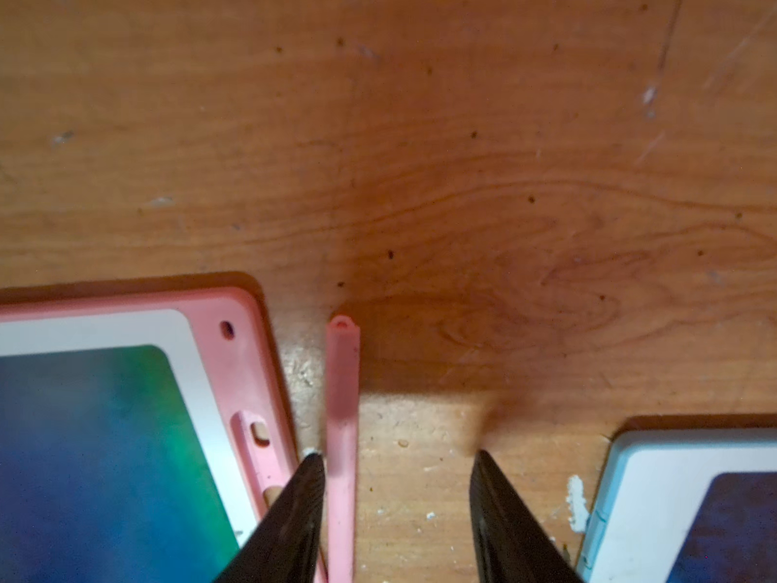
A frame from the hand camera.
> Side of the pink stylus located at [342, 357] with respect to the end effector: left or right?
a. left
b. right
a
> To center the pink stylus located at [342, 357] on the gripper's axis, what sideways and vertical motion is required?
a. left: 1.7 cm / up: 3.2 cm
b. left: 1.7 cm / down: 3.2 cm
a
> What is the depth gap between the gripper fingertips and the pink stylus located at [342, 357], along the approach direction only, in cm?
1.0 cm
